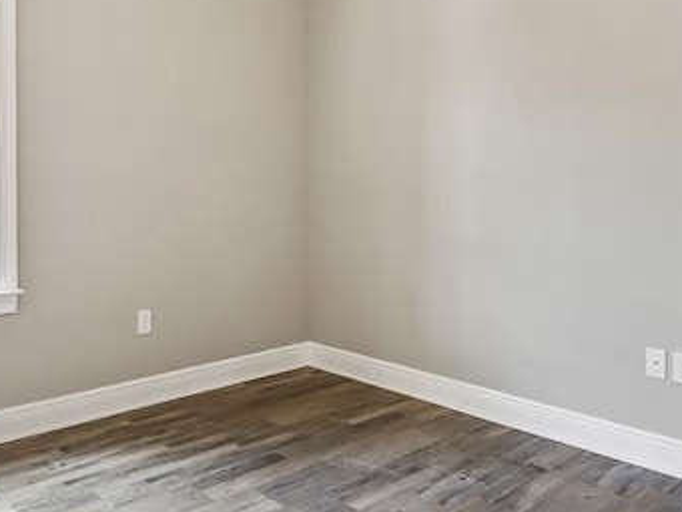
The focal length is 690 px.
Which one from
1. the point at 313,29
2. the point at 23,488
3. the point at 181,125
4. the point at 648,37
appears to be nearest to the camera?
the point at 23,488

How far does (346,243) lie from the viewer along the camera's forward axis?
4147mm

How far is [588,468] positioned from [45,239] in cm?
251

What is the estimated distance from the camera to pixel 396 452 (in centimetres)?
313

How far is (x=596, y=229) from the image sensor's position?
319cm

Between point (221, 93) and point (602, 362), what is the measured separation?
2265 mm

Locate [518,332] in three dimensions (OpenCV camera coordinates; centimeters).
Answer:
(81, 35, 348)

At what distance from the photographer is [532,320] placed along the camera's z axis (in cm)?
342

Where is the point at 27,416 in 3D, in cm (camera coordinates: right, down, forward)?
(-142, 73, 298)

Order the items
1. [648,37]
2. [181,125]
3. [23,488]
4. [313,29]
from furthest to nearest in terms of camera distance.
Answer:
[313,29] → [181,125] → [648,37] → [23,488]

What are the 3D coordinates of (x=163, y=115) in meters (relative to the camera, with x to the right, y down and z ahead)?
(-0.92, -0.73, 3.41)

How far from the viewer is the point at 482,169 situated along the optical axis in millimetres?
3524

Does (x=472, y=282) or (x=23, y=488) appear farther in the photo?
(x=472, y=282)

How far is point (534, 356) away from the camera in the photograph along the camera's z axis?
11.3 ft

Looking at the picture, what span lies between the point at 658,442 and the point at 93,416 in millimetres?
2448

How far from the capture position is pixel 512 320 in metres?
3.49

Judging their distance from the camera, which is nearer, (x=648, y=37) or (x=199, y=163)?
(x=648, y=37)

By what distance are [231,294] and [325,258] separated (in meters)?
0.67

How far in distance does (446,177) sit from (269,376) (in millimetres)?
1539

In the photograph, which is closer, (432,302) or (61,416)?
(61,416)

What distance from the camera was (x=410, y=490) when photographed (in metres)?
2.77

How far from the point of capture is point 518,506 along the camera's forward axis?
2.70m

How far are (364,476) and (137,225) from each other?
5.19 ft
